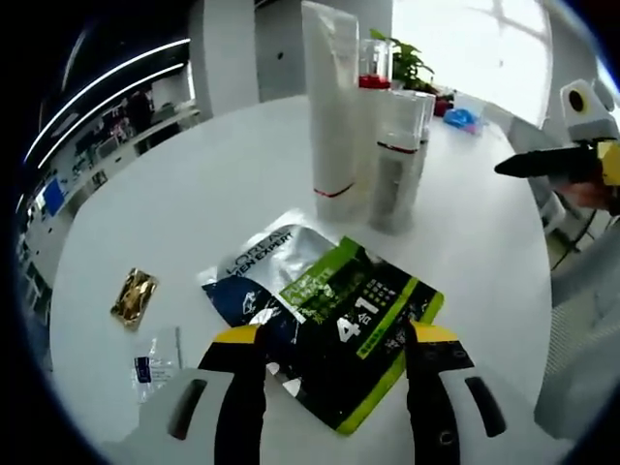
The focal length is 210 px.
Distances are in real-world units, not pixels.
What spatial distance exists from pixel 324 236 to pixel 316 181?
0.049 m

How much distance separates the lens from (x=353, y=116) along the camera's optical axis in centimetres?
13.0

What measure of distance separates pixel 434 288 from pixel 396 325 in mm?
48

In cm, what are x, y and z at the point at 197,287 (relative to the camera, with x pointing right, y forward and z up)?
(-11.2, 14.4, -4.1)

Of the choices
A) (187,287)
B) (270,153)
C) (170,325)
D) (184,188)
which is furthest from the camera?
(270,153)

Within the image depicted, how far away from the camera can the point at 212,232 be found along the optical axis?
0.620 ft

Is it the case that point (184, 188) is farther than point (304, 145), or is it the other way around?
point (304, 145)

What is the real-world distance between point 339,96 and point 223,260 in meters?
0.160

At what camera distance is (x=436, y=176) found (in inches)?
10.55

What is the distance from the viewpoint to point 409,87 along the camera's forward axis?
69.2cm

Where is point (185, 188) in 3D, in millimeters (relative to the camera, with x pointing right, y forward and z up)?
(-230, 260, 80)

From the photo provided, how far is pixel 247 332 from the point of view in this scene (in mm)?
95

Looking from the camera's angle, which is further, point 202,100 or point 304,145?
point 202,100

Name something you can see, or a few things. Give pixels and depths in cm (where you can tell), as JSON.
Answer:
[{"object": "green-and-black sachet", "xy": [360, 325], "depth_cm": 12.3}, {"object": "red-capped clear bottle", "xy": [374, 70]}, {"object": "potted plant", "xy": [407, 63]}, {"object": "small gold packet", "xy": [134, 296]}, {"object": "round white table", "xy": [223, 184], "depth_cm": 25.6}, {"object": "silver-and-blue sachet", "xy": [254, 279], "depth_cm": 14.6}]

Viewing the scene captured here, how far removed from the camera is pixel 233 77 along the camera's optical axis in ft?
5.581

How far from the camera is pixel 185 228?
0.194 metres

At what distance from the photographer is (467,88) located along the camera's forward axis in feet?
4.096

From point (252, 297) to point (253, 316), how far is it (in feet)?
0.047
